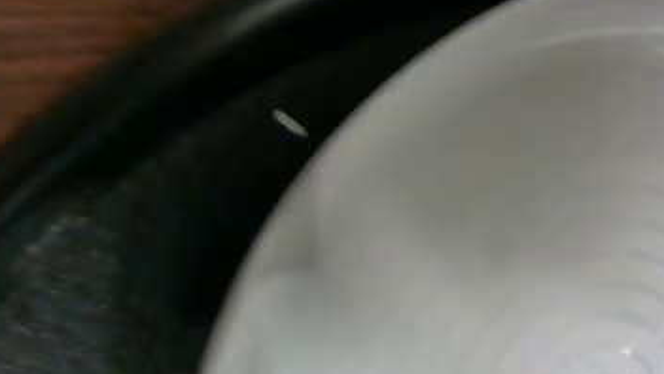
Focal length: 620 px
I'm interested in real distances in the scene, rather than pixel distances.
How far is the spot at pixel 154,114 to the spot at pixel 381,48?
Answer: around 4.5 centimeters
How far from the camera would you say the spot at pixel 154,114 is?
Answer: around 10.8 centimeters
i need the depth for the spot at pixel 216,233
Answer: around 11.6 centimeters
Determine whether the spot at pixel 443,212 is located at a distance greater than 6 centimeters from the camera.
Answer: yes
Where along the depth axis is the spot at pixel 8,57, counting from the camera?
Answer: around 10.8 centimeters
